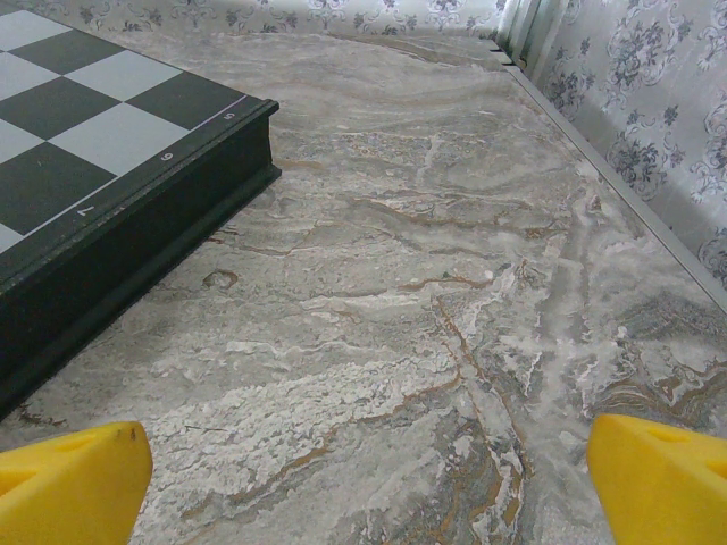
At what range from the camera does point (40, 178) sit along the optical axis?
0.166 metres

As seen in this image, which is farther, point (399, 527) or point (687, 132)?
point (687, 132)

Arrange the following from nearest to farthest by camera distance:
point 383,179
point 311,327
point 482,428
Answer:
1. point 482,428
2. point 311,327
3. point 383,179

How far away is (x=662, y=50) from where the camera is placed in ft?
1.062

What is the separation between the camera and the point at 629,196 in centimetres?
28.1

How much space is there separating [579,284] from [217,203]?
17.9 centimetres

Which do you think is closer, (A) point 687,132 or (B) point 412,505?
(B) point 412,505

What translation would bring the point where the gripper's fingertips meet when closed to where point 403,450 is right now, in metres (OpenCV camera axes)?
(0.012, 0.026, 0.060)

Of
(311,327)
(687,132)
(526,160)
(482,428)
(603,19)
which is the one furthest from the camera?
(603,19)

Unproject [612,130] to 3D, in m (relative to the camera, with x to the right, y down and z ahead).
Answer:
(0.212, -0.122, 0.376)

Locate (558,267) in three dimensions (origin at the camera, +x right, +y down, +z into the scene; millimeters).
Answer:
(97, -3, 221)

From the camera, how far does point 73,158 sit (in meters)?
0.175

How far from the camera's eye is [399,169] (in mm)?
260

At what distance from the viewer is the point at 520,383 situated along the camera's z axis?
176 millimetres

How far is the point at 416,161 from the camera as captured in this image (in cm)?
26.7

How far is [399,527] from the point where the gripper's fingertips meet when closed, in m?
0.064

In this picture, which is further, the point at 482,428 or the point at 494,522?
the point at 482,428

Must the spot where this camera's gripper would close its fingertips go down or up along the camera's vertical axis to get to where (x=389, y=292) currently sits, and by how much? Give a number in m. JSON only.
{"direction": "up", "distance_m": 0.027}

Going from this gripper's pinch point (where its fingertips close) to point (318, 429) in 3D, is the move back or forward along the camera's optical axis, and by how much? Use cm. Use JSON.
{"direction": "forward", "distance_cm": 6.2}

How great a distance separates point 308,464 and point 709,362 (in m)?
0.177

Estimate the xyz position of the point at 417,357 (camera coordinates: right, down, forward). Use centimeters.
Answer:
(2.1, 3.4, 17.9)

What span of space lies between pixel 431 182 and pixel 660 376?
0.147 meters

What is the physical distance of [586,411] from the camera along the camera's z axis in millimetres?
170

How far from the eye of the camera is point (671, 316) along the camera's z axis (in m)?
0.207

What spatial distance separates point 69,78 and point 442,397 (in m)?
0.228

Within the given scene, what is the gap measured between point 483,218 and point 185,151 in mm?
151

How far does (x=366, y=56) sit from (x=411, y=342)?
0.882 feet
